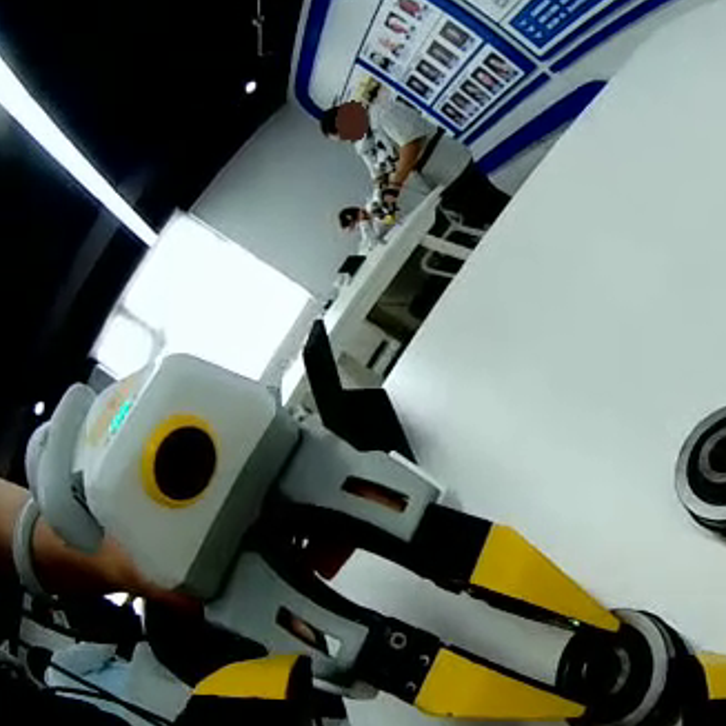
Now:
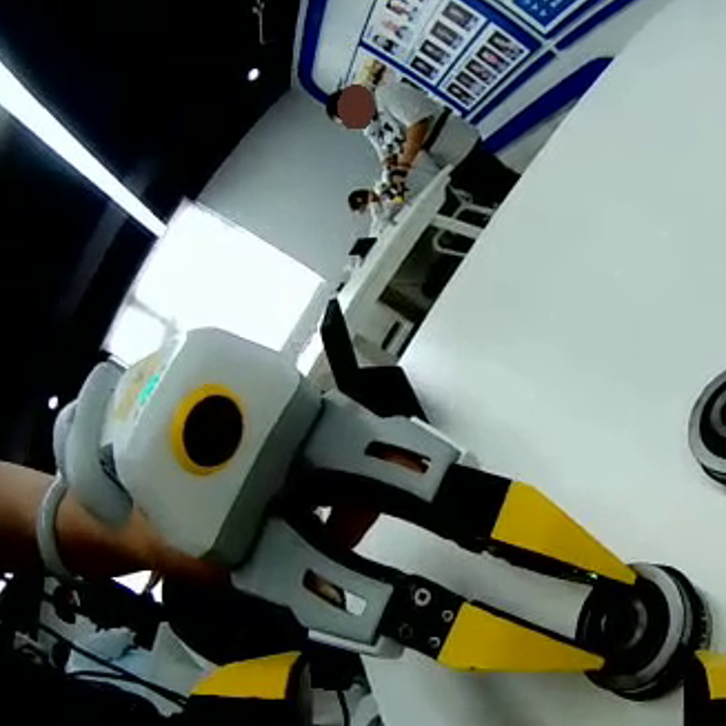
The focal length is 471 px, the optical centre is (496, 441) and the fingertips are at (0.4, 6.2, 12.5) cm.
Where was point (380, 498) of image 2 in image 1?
[358, 533]
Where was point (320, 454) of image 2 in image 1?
[296, 487]
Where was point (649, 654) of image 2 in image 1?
[633, 701]
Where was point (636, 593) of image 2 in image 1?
[618, 641]
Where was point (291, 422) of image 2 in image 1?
[267, 455]
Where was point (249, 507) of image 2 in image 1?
[222, 540]
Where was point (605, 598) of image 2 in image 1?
[586, 645]
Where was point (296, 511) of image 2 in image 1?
[271, 544]
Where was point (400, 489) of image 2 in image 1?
[377, 527]
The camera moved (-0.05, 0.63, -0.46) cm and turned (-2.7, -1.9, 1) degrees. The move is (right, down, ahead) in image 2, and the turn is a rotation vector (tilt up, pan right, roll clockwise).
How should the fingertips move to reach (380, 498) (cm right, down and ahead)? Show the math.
Match in image 1: (358, 533)
Lens distortion: too large to triangulate
Depth ≈ 15.7 cm
Right of the camera ≈ -4.0 cm
Down from the camera ≈ 2.0 cm
Offset = (right, down, depth) − fingertips = (-4.0, 2.0, 15.7) − (0.4, 6.2, 12.5) = (-4.4, -4.2, 3.2) cm
Between the fingers? no
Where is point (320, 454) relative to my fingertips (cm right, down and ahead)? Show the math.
Match in image 1: (296, 487)
Lens distortion: too large to triangulate
Depth ≈ 15.7 cm
Right of the camera ≈ -6.2 cm
Down from the camera ≈ 0.4 cm
Offset = (right, down, depth) − fingertips = (-6.2, 0.4, 15.7) − (0.4, 6.2, 12.5) = (-6.6, -5.8, 3.2) cm
Between the fingers? no
